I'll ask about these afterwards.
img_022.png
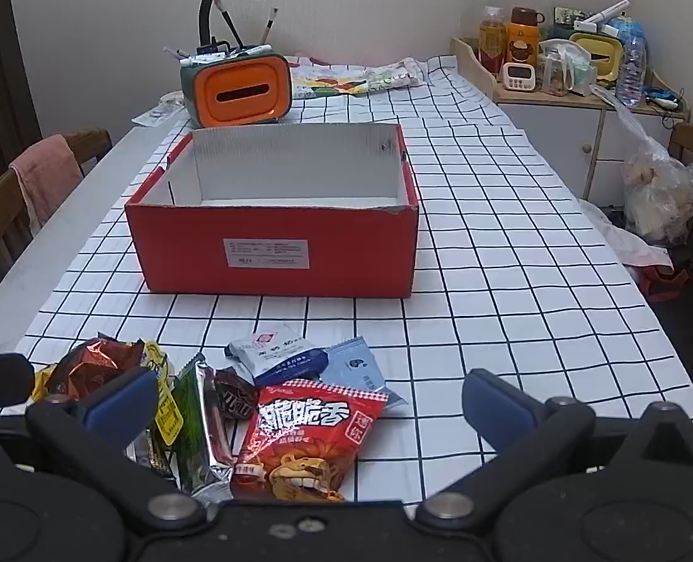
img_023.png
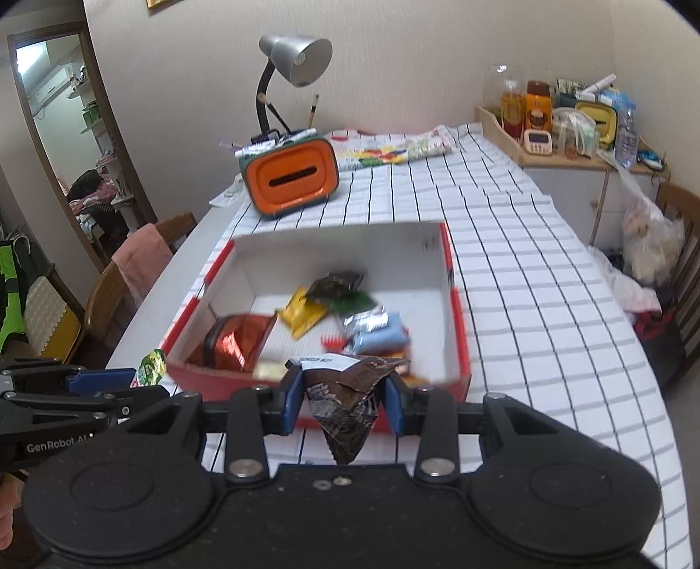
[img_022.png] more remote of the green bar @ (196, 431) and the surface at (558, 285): The surface at (558, 285)
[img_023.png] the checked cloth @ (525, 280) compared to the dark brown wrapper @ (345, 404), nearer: The dark brown wrapper
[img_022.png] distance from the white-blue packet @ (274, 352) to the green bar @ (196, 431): 100 mm
